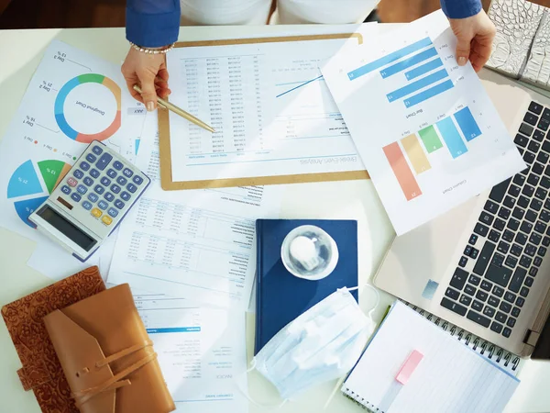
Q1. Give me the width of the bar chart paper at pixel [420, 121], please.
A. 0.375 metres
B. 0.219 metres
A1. B.

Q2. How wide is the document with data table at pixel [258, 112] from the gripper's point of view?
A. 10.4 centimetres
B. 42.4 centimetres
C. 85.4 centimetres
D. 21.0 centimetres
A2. D.

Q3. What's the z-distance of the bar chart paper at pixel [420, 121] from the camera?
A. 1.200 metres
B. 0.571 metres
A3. A.

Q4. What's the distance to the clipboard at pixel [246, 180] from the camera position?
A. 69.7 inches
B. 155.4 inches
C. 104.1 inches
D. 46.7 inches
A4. D.

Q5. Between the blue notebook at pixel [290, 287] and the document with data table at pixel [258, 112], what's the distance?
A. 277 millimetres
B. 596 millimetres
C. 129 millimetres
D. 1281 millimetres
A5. A.

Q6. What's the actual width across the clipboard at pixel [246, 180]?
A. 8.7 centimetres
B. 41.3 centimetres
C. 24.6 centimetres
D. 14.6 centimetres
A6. C.

